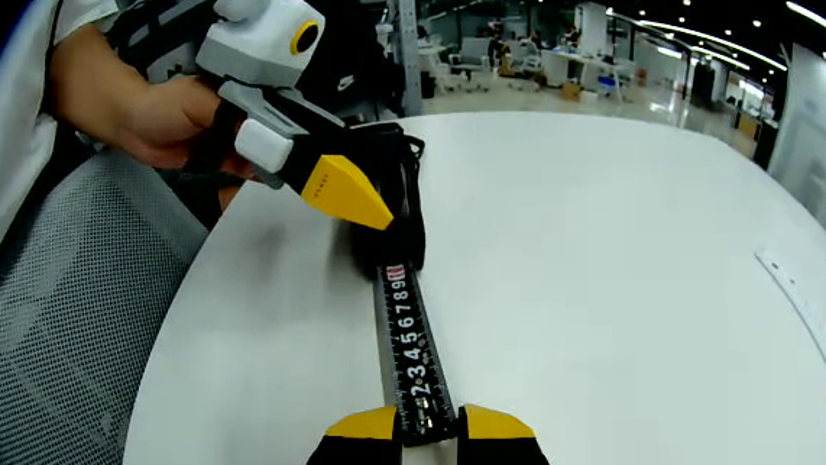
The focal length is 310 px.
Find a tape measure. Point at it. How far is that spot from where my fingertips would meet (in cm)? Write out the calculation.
Where the fingertips would meet: pixel (440, 392), depth ≈ 12.5 cm
Tape measure: pixel (421, 393), depth ≈ 11.5 cm
Ahead = object depth - fingertip depth = 11.5 - 12.5 = -1.0 cm
Right of the fingertips ≈ -0.8 cm
Down from the fingertips ≈ -0.5 cm
Straight-line distance = √(ahead² + right² + down²) = √((-1.0)² + (-0.8)² + (-0.5)²) = 1.4 cm
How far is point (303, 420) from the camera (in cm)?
12.9
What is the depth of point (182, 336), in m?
0.167
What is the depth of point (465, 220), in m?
0.259
